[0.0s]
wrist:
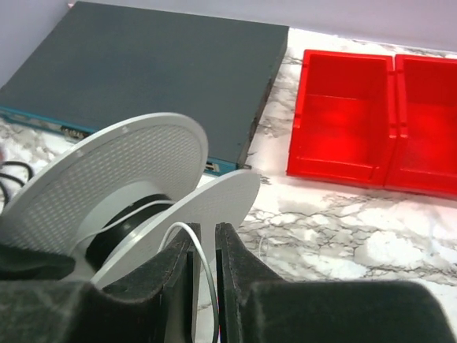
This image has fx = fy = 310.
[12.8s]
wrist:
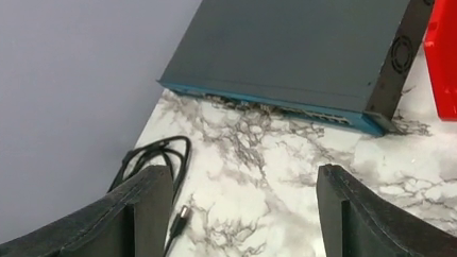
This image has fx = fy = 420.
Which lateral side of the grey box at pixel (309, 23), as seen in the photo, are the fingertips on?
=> left
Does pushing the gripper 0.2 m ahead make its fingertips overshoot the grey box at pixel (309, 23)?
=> nope
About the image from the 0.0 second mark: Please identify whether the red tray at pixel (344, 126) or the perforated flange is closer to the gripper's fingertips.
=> the perforated flange
